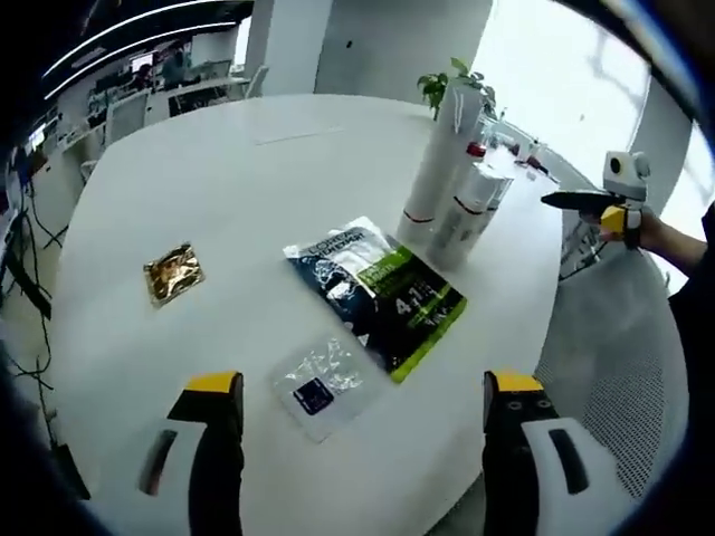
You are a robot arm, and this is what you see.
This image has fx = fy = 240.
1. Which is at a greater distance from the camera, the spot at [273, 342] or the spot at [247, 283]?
spot at [247, 283]
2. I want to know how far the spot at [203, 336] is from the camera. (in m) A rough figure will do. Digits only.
0.16
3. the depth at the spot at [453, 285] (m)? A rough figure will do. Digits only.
0.25
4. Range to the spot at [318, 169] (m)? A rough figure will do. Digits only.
0.36
